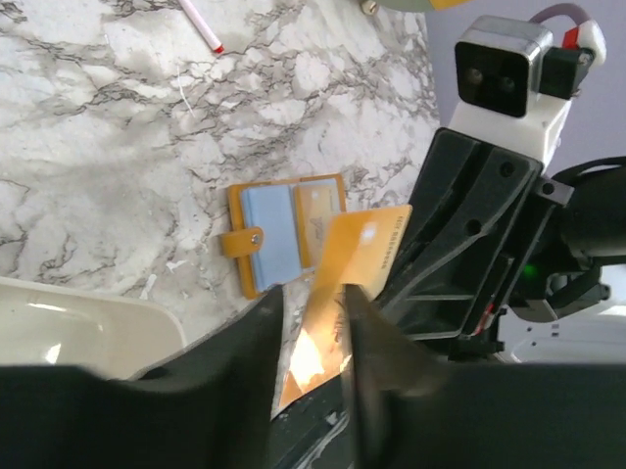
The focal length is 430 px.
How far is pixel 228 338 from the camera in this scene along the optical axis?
9.4cm

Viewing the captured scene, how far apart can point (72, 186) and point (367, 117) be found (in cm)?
40.2

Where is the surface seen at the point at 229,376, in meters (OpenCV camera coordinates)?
(-0.014, 0.024, 0.072)

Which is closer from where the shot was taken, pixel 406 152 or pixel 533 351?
pixel 533 351

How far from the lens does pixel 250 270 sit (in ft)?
1.256

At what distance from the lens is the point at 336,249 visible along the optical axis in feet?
0.493

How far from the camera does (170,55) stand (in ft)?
1.125

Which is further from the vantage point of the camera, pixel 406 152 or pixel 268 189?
pixel 406 152

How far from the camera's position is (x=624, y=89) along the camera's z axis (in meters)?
0.638

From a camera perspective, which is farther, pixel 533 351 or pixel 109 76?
pixel 533 351

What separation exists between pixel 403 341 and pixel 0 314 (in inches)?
9.90

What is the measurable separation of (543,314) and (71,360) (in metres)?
0.339

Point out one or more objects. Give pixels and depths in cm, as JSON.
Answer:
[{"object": "red-and-white stick", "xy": [201, 24], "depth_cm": 36.1}, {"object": "golden card", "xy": [318, 205], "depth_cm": 45.3}]

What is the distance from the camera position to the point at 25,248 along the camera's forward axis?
258 mm

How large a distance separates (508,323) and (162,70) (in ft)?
1.533

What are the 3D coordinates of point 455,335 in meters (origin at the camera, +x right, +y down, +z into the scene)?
(0.078, 0.055, 0.227)

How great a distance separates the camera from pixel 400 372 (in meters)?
0.072

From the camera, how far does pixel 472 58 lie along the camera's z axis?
0.684 feet
